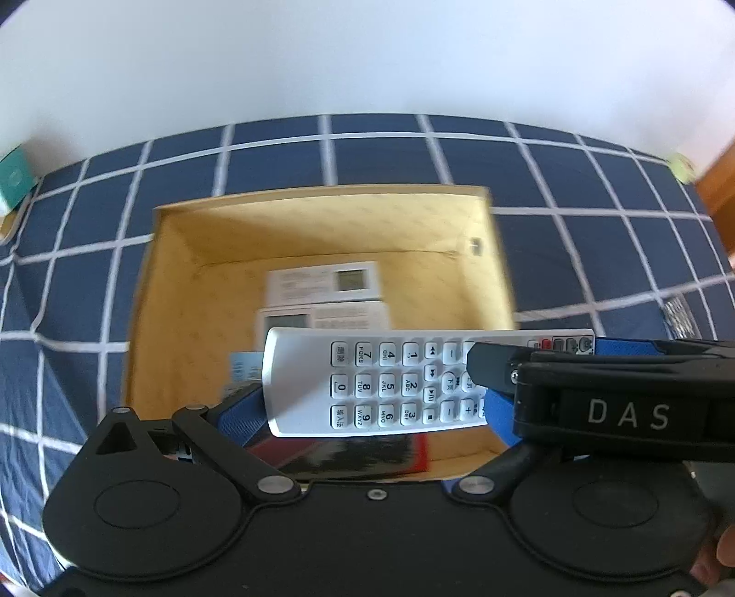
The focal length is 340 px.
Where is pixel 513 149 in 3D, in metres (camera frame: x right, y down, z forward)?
(0.220, -0.246, 0.470)

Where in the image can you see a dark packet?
(684,317)

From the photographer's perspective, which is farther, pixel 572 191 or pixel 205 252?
pixel 572 191

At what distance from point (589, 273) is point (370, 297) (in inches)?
11.78

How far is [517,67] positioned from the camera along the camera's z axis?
39.8 cm

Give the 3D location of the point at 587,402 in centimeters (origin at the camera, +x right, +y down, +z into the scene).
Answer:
(5.1, 2.3, 6.8)

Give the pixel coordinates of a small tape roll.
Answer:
(681, 166)

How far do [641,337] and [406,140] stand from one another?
1.437 feet

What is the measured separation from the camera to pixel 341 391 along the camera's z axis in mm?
134

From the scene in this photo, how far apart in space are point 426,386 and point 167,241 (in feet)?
0.93

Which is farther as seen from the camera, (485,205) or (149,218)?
(149,218)

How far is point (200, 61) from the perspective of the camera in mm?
346

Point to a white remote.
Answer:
(368,381)

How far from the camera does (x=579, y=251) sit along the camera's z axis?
405mm

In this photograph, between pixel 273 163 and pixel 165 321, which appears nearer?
pixel 165 321

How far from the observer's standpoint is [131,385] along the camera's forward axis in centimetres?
21.6

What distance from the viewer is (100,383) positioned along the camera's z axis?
305 mm

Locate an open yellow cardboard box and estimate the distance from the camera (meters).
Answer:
(321, 194), 0.290 meters

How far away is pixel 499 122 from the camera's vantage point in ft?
1.62

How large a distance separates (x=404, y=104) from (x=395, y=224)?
0.27 m

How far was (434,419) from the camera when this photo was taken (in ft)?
0.45
